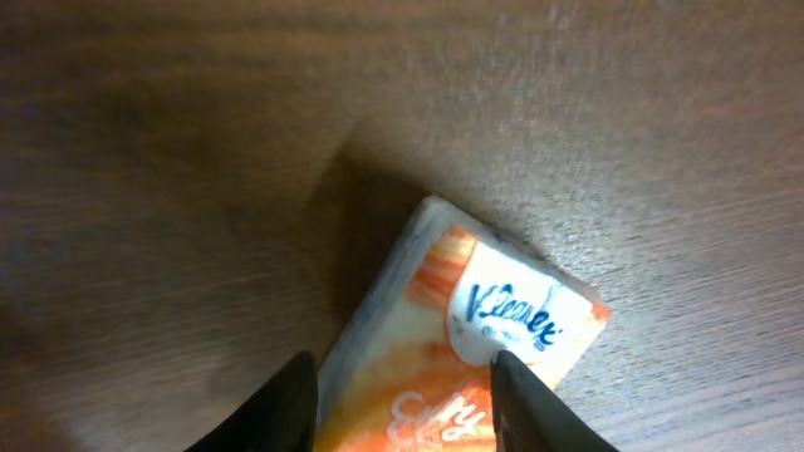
[request] Next target the orange-and-white Kleenex tissue pack: what gripper-frame move gets the fingertips there? Round it. Say it as you would aloud.
[reply] Right by two centimetres, up by two centimetres, forward by zero centimetres
